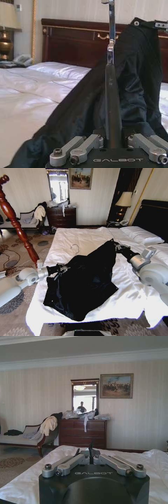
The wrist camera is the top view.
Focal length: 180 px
Input: which is nearer, the spot at pixel (8,27) or the spot at pixel (12,138)
A) the spot at pixel (12,138)
B) the spot at pixel (8,27)
Output: A
Input: The spot at pixel (125,9) nearer to the lens than the spot at pixel (0,11)?
A) No
B) Yes
Output: B
Input: Work out how far the spot at pixel (67,33) is from the camera's viewpoint.
A) 1.27 m
B) 3.97 m
C) 2.25 m
Output: C
Input: Compute the depth of the spot at pixel (70,18) in camera coordinates.
A) 1.35 m
B) 0.81 m
C) 3.74 m
D) 2.25 m
Output: D
Input: What's the distance to the spot at pixel (105,8) from the camera position?
A) 3.87 m
B) 14.04 m
C) 7.37 m
D) 2.03 m
Output: D
Input: Measure the straight-line distance from the spot at pixel (67,33) to the spot at pixel (105,8).
A) 0.37 m
B) 0.54 m
Output: B
